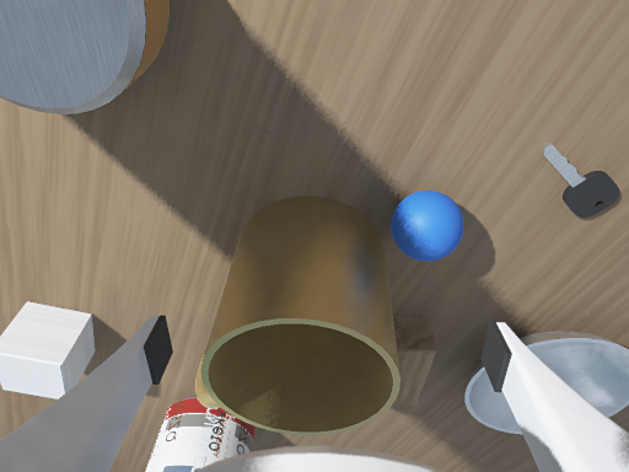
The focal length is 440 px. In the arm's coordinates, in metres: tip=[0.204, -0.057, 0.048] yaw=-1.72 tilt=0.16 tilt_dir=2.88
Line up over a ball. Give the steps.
Ball: at (426, 225)
Spot straight below the gripper: (331, 183)
Offset right in the image ≈ 0.043 m
Offset up in the image ≈ -0.002 m
Image right, in the arm's axes = (cos(yaw), sin(yaw)) = (cos(-1.72), sin(-1.72)) = (-0.149, -0.989)
Image up, in the arm's axes = (-sin(yaw), cos(yaw)) = (0.989, -0.149)
Move = offset right × image right + offset up × image up = 0.043 × (-0.149, -0.989) + (-0.002) × (0.989, -0.149) = (-0.008, -0.042) m
Goal = tip + move = (0.204, -0.057) + (-0.008, -0.042) = (0.196, -0.099) m
Distance to move = √((-0.008)² + (-0.042)²) = 0.043 m
Lined up before the move (within 0.02 m)? 0.043 ≥ 0.02, so no
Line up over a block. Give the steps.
Block: at (413, 355)
Spot straight below the gripper: (331, 183)
Offset right in the image ≈ 0.050 m
Offset up in the image ≈ -0.100 m
Image right, in the arm's axes = (cos(yaw), sin(yaw)) = (cos(-1.72), sin(-1.72)) = (-0.149, -0.989)
Image up, in the arm's axes = (-sin(yaw), cos(yaw)) = (0.989, -0.149)
Move = offset right × image right + offset up × image up = 0.050 × (-0.149, -0.989) + (-0.100) × (0.989, -0.149) = (-0.106, -0.035) m
Goal = tip + move = (0.204, -0.057) + (-0.106, -0.035) = (0.098, -0.092) m
Distance to move = √((-0.106)² + (-0.035)²) = 0.112 m
Lined up before the move (within 0.02 m)? 0.112 ≥ 0.02, so no
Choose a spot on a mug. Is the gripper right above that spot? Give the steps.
Mug: at (304, 284)
Spot straight below the gripper: (331, 183)
Offset right in the image ≈ -0.010 m
Offset up in the image ≈ -0.008 m
Image right, in the arm's axes = (cos(yaw), sin(yaw)) = (cos(-1.72), sin(-1.72)) = (-0.149, -0.989)
Image up, in the arm's axes = (-sin(yaw), cos(yaw)) = (0.989, -0.149)
Move = offset right × image right + offset up × image up = -0.010 × (-0.149, -0.989) + (-0.008) × (0.989, -0.149) = (-0.006, 0.011) m
Goal = tip + move = (0.204, -0.057) + (-0.006, 0.011) = (0.198, -0.046) m
Distance to move = √((-0.006)² + 0.011²) = 0.013 m
Lined up (within 0.02 m)? 0.013 < 0.02, so yes
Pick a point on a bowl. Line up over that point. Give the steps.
Bowl: at (571, 364)
Spot straight below the gripper: (331, 183)
Offset right in the image ≈ 0.164 m
Offset up in the image ≈ -0.133 m
Image right, in the arm's axes = (cos(yaw), sin(yaw)) = (cos(-1.72), sin(-1.72)) = (-0.149, -0.989)
Image up, in the arm's axes = (-sin(yaw), cos(yaw)) = (0.989, -0.149)
Move = offset right × image right + offset up × image up = 0.164 × (-0.149, -0.989) + (-0.133) × (0.989, -0.149) = (-0.156, -0.142) m
Goal = tip + move = (0.204, -0.057) + (-0.156, -0.142) = (0.048, -0.199) m
Distance to move = √((-0.156)² + (-0.142)²) = 0.211 m
Lined up before the move (within 0.02 m)? 0.211 ≥ 0.02, so no
